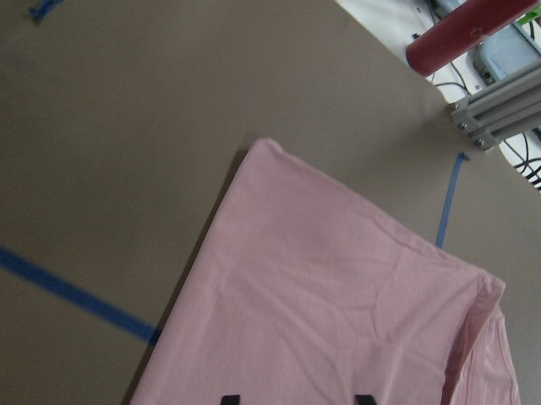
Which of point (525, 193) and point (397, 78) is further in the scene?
point (525, 193)

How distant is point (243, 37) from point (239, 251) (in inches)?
7.75

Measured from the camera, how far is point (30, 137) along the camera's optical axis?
0.25 meters

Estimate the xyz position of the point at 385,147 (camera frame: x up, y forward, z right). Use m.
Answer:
(0.060, 0.408, 0.119)

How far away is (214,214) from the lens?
0.958 feet

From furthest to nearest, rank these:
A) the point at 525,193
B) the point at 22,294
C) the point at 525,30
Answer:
the point at 525,30
the point at 525,193
the point at 22,294

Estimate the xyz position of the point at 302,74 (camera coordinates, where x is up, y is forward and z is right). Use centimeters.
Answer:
(12.6, 37.9, 3.0)

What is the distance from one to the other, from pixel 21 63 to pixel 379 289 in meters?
0.32

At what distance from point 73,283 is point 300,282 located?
161 millimetres

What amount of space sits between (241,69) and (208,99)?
49 millimetres

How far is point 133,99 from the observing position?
0.943 feet

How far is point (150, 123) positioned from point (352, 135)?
0.20m

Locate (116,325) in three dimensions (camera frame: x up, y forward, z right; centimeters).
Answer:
(-7.3, 23.9, -9.4)

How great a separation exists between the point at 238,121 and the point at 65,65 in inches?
5.15

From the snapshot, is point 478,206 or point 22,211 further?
point 478,206

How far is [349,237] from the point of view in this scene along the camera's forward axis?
34.8cm

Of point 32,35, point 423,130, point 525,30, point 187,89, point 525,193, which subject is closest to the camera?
point 32,35

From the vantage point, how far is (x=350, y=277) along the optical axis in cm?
33.7

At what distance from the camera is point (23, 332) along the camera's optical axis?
0.706 ft

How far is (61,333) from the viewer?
0.22 meters

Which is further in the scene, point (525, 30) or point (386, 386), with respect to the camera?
point (525, 30)

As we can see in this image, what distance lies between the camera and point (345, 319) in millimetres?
322

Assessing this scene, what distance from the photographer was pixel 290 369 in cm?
28.6
